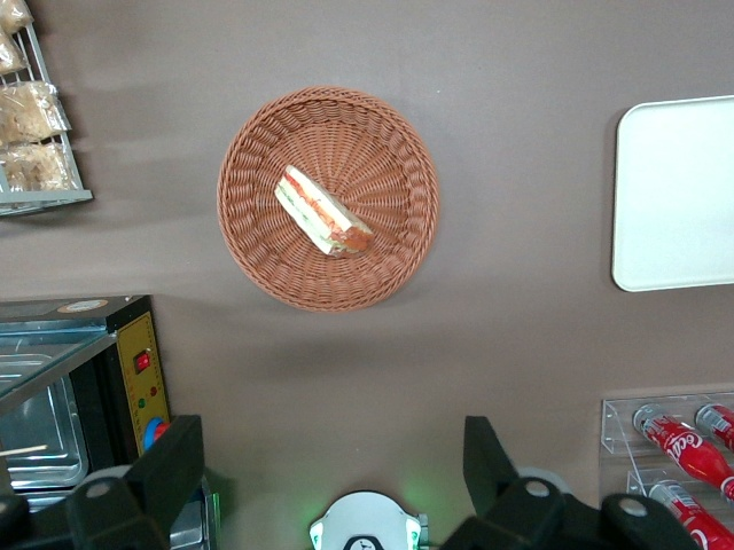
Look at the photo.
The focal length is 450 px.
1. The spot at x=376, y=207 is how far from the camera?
62.8 centimetres
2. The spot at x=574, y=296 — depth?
66.8 centimetres
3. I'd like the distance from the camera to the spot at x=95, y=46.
59.2 centimetres
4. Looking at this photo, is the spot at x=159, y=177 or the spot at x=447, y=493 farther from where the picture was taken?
the spot at x=447, y=493
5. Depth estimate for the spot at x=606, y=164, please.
62.4 centimetres
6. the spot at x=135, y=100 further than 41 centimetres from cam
yes
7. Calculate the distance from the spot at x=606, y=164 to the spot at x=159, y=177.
63.3 centimetres
